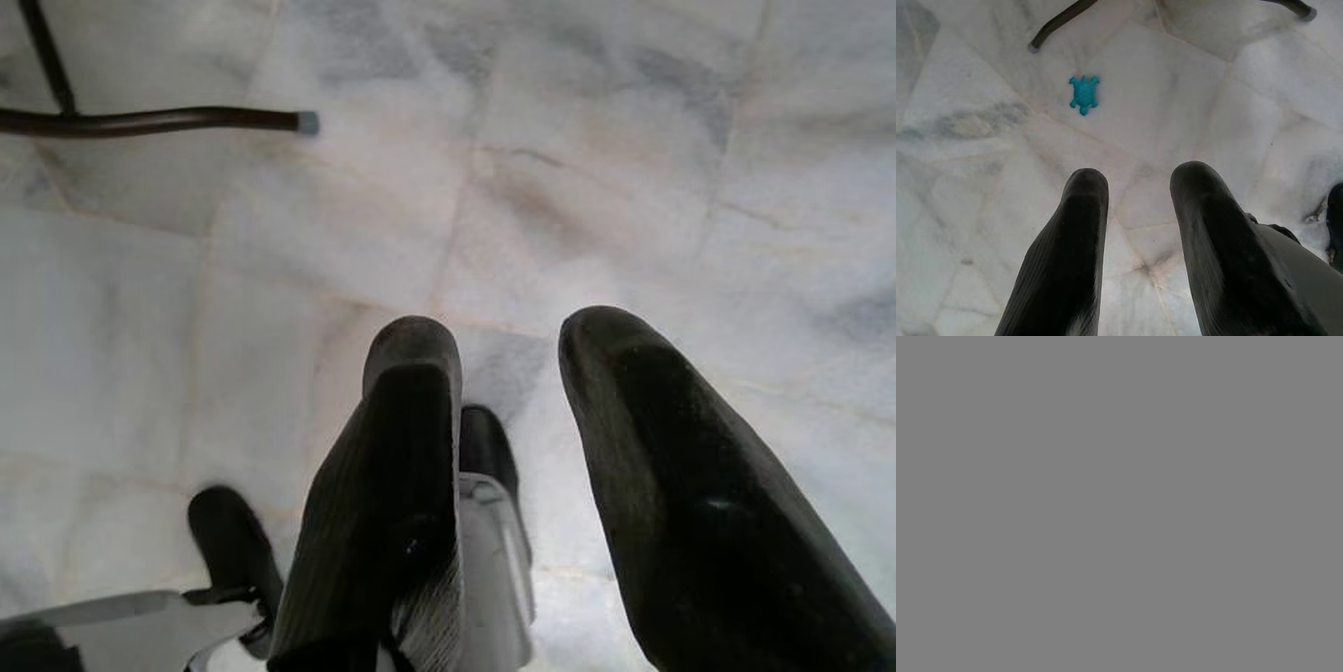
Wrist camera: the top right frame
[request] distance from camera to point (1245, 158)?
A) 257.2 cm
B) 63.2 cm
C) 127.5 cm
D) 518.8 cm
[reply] B)
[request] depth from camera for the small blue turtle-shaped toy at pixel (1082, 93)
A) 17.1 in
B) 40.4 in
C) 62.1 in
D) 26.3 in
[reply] D)
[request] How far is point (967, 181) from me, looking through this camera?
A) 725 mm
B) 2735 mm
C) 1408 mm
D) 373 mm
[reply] A)
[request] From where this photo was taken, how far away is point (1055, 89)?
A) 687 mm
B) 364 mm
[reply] A)
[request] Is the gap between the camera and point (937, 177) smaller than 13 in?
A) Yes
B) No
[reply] B)
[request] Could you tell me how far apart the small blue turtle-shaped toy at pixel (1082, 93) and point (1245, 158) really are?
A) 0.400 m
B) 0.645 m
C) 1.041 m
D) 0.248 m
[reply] A)
